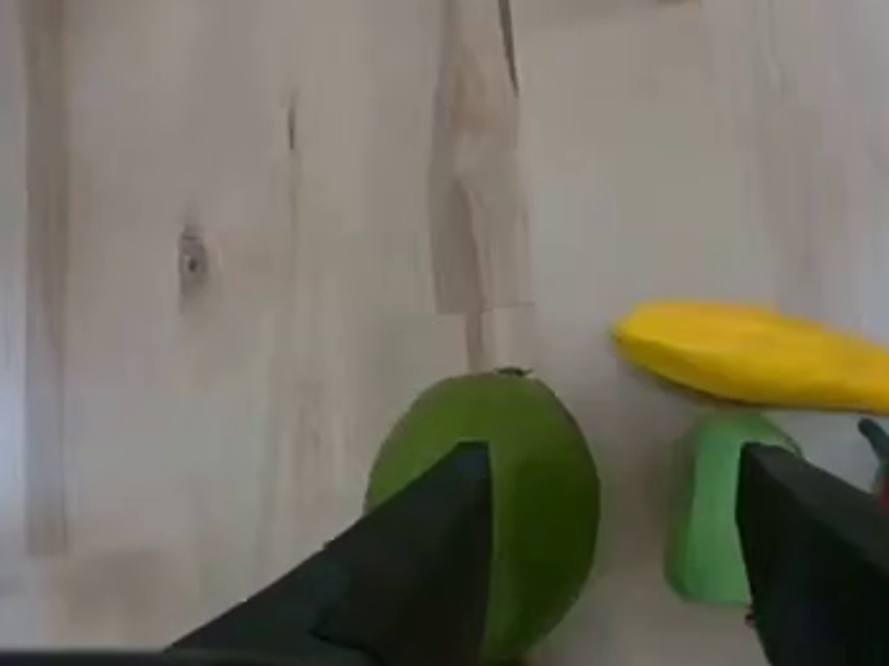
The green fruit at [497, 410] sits 41 millimeters from the gripper's fingertips.
